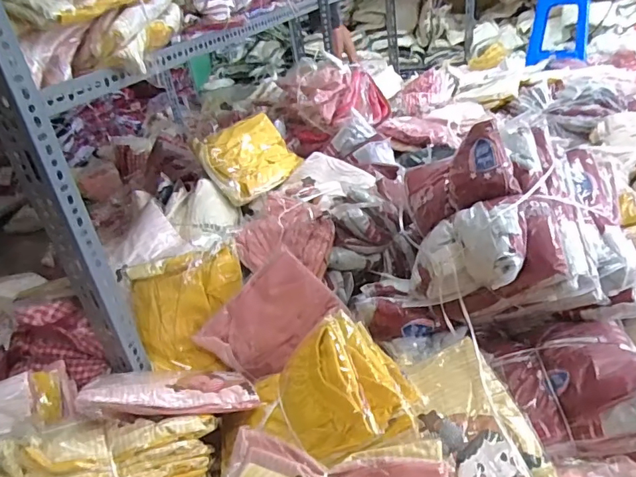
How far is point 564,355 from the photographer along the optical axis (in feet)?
2.511

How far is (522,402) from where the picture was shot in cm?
74.1

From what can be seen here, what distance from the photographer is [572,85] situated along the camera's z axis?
2016mm

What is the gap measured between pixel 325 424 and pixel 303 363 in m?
0.104

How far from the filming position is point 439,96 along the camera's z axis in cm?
223.4

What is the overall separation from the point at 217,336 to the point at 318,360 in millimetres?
263

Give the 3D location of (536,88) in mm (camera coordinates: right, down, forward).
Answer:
(968, -667, 2170)

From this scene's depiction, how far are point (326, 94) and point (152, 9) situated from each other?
0.639 meters

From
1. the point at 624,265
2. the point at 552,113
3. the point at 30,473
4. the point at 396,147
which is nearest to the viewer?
the point at 30,473

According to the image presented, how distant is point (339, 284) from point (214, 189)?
0.427 metres

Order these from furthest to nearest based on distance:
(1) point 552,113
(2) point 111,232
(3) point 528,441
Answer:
(1) point 552,113, (2) point 111,232, (3) point 528,441

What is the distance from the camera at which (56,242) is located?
76.7 cm

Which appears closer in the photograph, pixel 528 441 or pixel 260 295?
pixel 528 441

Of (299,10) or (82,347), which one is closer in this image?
(82,347)

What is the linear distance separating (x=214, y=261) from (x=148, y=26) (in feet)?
1.414

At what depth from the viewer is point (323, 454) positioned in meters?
0.676

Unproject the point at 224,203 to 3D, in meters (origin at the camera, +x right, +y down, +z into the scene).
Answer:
(-0.231, -0.086, 1.200)

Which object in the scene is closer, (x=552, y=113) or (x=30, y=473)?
(x=30, y=473)

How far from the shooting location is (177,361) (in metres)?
0.929

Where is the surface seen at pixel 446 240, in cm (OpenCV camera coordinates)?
(22.0, 0.4, 83.7)

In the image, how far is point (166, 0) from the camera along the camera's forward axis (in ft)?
2.963

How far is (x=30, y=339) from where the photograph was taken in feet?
3.331

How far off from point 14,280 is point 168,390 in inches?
32.14
